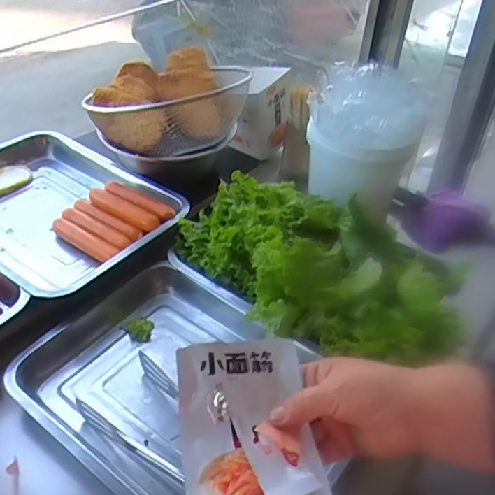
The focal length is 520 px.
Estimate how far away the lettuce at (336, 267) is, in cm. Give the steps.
Endpoints: (179, 221), (463, 332)
True size ≈ 38.9 cm
Apparent size = √((463 − 179)² + (332 − 221)²) = 305 px
Depth = focal length × true size / apparent size = 520 × 38.9 / 305 = 66.3 cm
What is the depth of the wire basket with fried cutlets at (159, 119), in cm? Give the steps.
Endpoints: (81, 104), (245, 102)
True size ≈ 25.5 cm
Apparent size = √((245 − 81)² + (104 − 102)²) = 164 px
Depth = focal length × true size / apparent size = 520 × 25.5 / 164 = 80.9 cm
